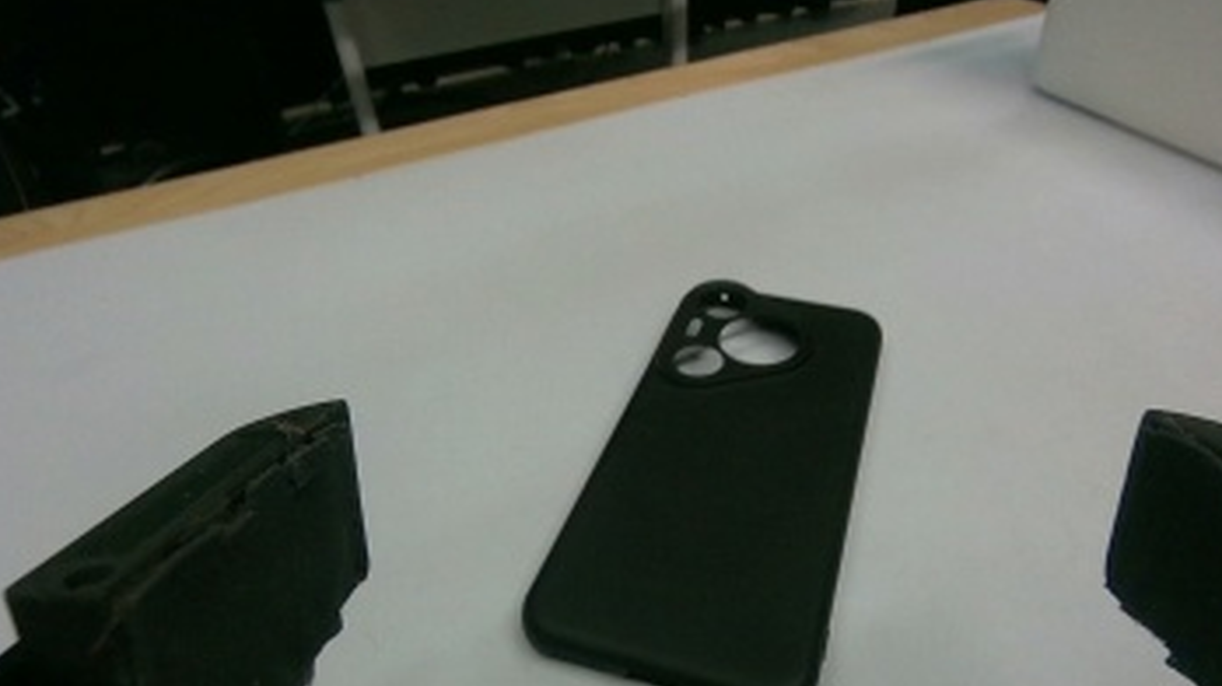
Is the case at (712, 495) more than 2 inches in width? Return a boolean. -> true
